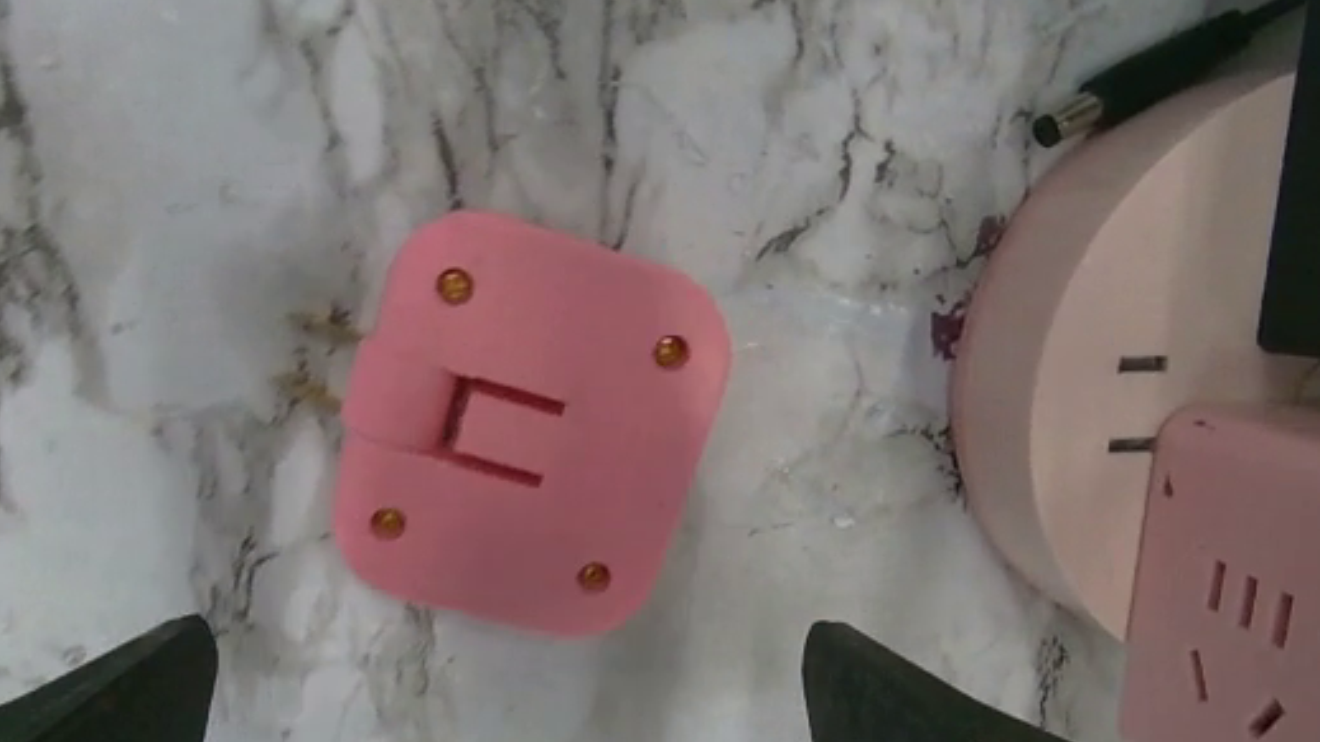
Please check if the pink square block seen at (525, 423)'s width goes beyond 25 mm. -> Yes.
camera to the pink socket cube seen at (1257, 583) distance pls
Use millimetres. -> 133 mm.
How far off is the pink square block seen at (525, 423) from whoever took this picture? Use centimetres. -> 16.1 cm.
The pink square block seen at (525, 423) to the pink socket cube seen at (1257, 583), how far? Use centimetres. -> 10.6 cm.
